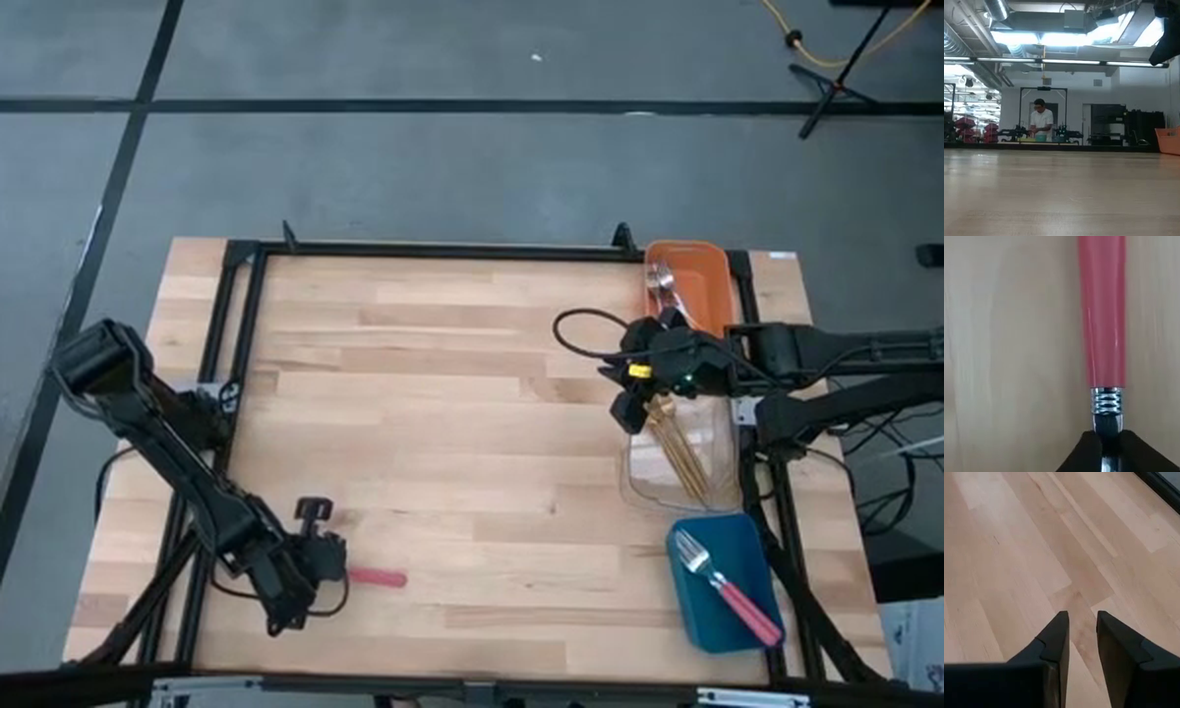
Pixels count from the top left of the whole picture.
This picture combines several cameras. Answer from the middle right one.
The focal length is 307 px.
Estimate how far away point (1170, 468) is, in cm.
7.6
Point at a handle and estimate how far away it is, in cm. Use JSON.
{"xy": [1102, 302], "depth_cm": 10.5}
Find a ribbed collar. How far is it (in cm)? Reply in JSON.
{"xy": [1105, 401], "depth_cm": 10.3}
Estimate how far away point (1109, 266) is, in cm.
10.6
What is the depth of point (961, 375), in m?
0.111
